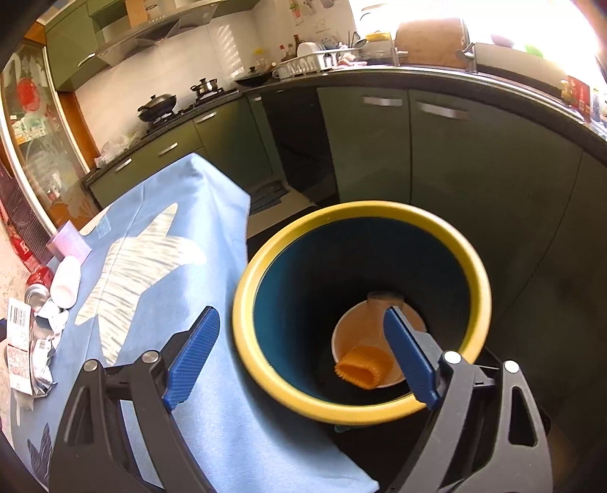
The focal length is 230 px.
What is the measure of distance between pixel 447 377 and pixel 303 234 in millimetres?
229

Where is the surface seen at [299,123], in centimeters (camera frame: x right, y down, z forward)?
(-0.6, -56.4, 94.2)

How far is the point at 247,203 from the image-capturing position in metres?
0.44

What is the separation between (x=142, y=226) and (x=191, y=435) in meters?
0.29

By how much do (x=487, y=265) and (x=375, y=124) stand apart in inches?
19.17

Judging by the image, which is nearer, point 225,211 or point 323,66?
point 225,211

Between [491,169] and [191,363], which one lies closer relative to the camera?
[191,363]

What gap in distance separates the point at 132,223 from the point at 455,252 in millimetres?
446

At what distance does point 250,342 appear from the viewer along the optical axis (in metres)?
0.17

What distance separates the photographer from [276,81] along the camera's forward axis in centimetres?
116.5

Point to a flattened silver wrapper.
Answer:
(39,352)

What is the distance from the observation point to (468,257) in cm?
17.6

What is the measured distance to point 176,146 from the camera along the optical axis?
128.1 centimetres

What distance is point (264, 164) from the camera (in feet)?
5.44

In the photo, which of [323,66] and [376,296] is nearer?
[376,296]

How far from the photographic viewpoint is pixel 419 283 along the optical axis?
26.1cm

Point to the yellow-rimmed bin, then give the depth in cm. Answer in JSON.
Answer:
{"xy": [261, 363], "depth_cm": 15.9}

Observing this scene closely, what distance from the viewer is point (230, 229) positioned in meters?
0.36

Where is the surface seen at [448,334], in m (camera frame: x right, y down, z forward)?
(0.155, 0.090, 0.197)
